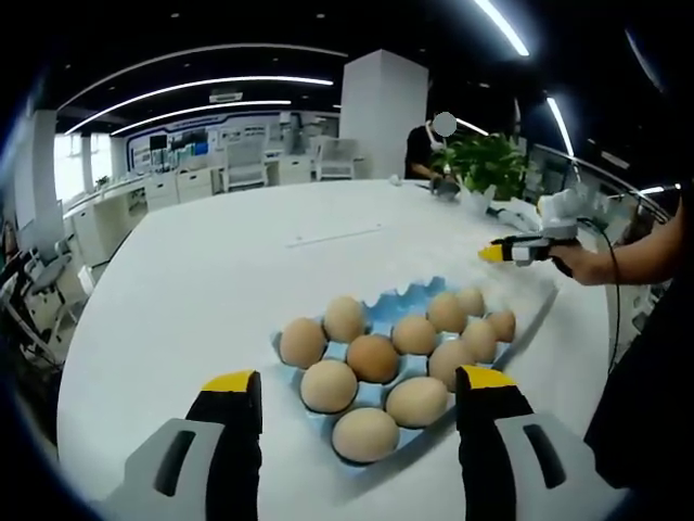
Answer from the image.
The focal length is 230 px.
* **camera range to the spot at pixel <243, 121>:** 538.3 cm
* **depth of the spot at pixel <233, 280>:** 32.3 cm
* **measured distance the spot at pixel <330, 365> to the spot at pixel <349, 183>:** 101.6 cm
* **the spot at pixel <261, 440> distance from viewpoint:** 13.5 cm
